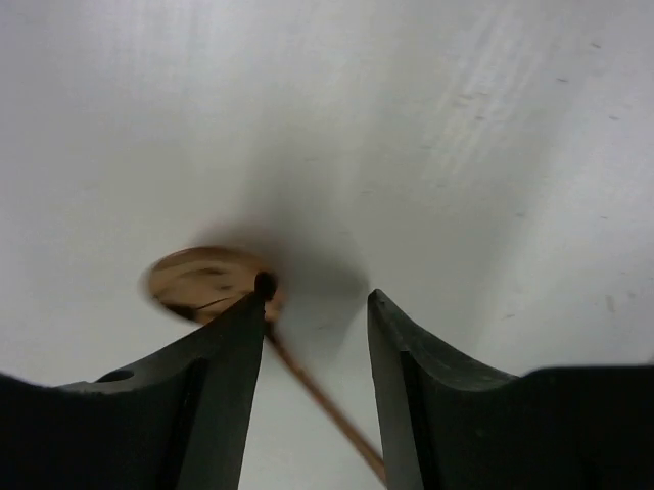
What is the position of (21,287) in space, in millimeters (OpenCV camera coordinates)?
(-114, 15, 149)

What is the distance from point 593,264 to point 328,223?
4.24 inches

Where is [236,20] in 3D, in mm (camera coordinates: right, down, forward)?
(-26, -63, 112)

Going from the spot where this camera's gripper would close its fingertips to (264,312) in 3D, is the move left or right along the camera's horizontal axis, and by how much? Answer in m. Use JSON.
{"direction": "left", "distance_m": 0.019}

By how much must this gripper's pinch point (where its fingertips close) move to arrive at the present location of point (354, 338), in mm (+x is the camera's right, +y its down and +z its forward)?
(16, 19, 21)

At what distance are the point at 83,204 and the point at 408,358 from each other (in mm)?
118

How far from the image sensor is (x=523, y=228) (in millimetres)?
149

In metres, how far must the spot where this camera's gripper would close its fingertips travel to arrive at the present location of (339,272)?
0.01

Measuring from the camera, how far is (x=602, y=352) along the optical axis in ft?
0.60

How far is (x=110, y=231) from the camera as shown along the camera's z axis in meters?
0.14

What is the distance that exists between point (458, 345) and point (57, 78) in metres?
0.17

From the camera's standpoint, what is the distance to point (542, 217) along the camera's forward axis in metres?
0.15

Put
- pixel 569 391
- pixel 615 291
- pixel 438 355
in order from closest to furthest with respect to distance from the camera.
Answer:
pixel 569 391, pixel 438 355, pixel 615 291

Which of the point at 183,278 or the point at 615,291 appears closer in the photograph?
the point at 183,278

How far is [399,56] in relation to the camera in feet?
0.39

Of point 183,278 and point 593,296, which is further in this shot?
point 593,296

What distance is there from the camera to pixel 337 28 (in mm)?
114

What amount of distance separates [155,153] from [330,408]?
135 mm

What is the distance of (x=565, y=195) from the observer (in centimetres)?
14.4

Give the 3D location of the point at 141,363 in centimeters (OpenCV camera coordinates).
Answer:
(-3.9, 2.4, 8.4)

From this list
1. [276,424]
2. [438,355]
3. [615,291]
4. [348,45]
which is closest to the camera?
[438,355]

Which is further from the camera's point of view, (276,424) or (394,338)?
(276,424)

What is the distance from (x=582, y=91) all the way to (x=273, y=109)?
0.322ft

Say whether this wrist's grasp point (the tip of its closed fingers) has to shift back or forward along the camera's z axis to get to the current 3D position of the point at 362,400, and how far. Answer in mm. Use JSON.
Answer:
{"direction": "forward", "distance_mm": 40}

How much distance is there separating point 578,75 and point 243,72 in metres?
0.10

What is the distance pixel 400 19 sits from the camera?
0.11 meters

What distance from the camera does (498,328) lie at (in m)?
0.17
